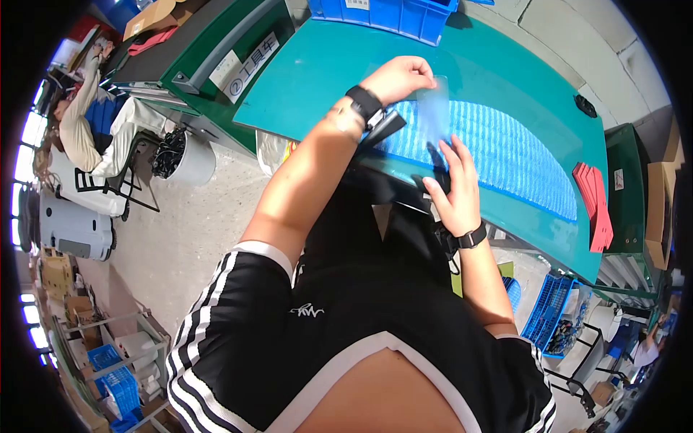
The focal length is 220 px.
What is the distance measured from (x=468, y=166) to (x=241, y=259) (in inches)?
12.50

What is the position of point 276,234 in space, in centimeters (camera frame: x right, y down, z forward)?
(-9.8, 2.0, 27.3)

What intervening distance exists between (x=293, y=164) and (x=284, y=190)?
0.037 m

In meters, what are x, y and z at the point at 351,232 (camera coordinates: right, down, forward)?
(-0.003, 0.035, 0.574)

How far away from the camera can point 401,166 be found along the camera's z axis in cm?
35.2

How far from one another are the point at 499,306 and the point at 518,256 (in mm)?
1030

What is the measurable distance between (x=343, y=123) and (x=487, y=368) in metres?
0.342

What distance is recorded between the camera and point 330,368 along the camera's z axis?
0.535ft

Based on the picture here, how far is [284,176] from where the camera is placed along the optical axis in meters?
0.277

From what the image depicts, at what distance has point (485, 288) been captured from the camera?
30.6cm

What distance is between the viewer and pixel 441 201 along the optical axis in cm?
29.8

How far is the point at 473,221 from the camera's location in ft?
0.990

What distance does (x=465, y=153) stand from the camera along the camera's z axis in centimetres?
28.3

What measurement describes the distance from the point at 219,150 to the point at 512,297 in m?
1.794

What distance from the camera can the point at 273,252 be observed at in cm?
23.3

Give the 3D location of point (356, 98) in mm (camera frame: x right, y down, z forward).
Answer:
(5, -156, 257)

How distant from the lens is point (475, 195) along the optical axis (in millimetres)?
295
